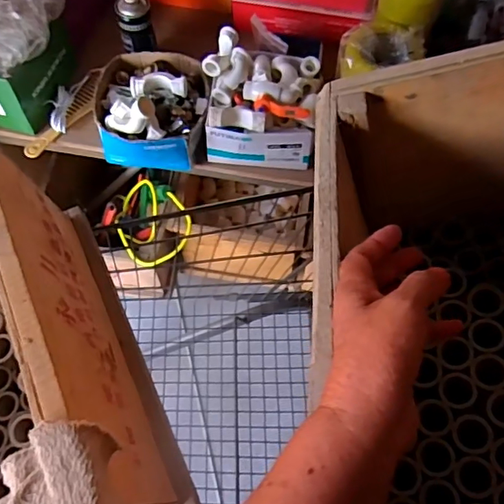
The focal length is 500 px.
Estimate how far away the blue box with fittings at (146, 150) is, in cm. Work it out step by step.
Opposite edges: (151, 51), (151, 167)
Physical size ~ 21.4 cm
Size in pixels = 167 - 51 = 116 px
Depth = focal length * physical size / size in pixels = 500 * 21.4 / 116 = 92.2 cm
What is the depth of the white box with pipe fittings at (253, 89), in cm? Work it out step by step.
Opposite edges: (230, 26), (230, 164)
Physical size ~ 26.0 cm
Size in pixels = 164 - 26 = 138 px
Depth = focal length * physical size / size in pixels = 500 * 26.0 / 138 = 94.2 cm
